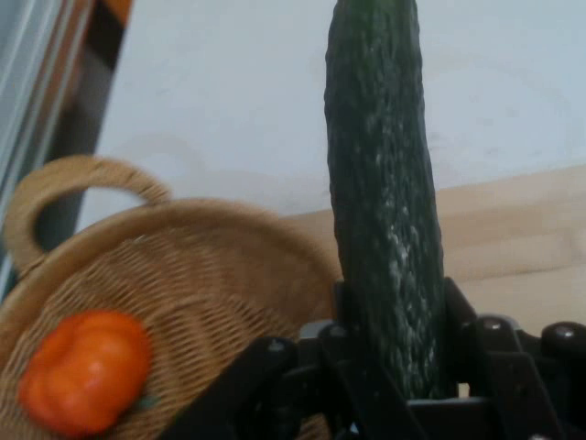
Which is the far one, the small orange tomato at [83, 371] or pixel [129, 73]?
Pixel [129, 73].
Which is the far one, pixel [27, 302] or pixel [309, 95]?
Pixel [309, 95].
Could you tell me how far apart pixel [200, 259] and the small orange tomato at [83, 371] really are? (Unit: cm) Round it. Don't use digits.
Nine centimetres.
